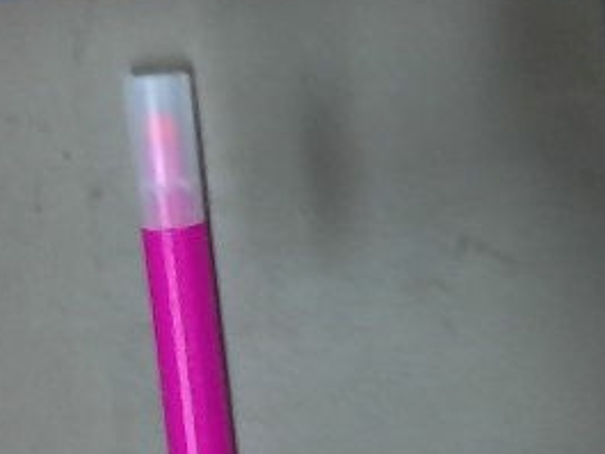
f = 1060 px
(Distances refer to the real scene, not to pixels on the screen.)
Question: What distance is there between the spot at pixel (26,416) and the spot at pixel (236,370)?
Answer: 5.4 cm

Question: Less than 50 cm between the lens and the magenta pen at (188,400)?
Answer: Yes

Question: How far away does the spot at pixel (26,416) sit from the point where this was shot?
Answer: 26.8 cm

